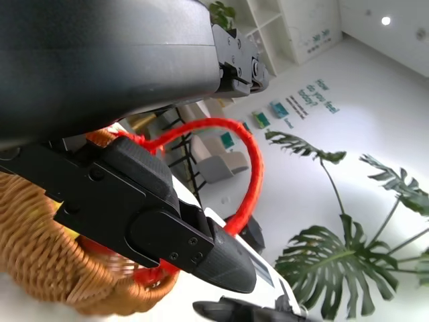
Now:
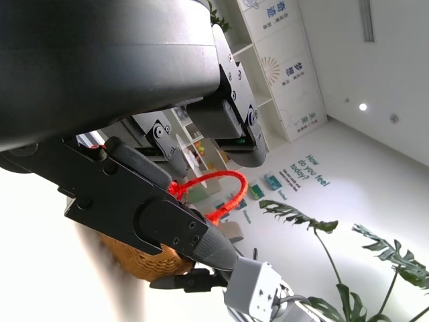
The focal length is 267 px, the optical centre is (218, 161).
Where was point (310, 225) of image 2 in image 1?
[317, 155]
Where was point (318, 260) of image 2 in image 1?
[322, 187]
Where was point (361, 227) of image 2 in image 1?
[369, 157]
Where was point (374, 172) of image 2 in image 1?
[388, 97]
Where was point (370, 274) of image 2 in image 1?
[372, 200]
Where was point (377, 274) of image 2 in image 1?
[379, 199]
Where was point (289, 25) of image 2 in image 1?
out of view
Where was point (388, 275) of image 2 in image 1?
[389, 200]
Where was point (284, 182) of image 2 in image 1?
[291, 110]
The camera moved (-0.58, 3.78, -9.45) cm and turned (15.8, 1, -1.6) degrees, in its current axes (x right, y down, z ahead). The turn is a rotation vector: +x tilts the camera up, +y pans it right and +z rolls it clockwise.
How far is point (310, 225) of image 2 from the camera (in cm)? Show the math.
Same point in image 1: (317, 155)
Lens distortion: small
With the camera's turn undone = (317, 155) rotated by (-15.8, -1, 1.6) degrees = (314, 233)
Shift in y = 233 - 225 = 8 px, too small to triangulate
Depth by eye ≈ 197.4 cm
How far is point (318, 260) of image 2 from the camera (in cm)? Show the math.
Same point in image 1: (322, 187)
Lens distortion: small
With the camera's turn undone = (322, 187) rotated by (-15.8, -1, 1.6) degrees = (322, 268)
Shift in y = 268 - 260 = 8 px, too small to triangulate
Depth by eye ≈ 263.6 cm
